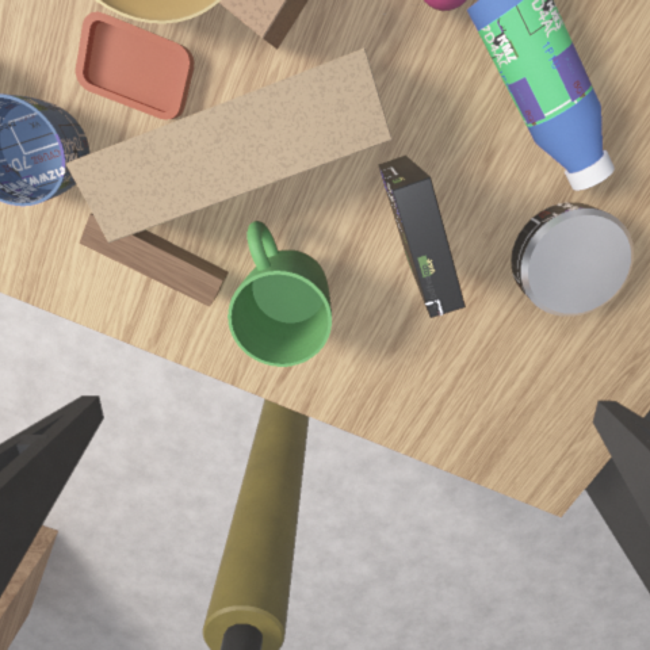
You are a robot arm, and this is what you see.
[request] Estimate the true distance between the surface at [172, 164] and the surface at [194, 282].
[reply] about 0.103 m
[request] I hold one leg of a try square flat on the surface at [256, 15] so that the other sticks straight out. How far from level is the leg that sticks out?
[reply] about 90 deg
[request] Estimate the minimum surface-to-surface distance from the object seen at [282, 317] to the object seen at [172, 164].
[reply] about 0.022 m
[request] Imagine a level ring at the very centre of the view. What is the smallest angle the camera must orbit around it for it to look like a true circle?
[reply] about 23 deg
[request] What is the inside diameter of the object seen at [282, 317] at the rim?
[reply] about 0.068 m
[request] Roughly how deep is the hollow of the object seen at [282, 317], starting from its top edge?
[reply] about 0.067 m
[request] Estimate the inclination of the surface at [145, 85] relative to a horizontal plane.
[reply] about 0 deg
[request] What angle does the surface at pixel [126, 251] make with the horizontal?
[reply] about 0 deg
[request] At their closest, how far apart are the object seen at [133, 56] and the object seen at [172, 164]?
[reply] about 0.006 m
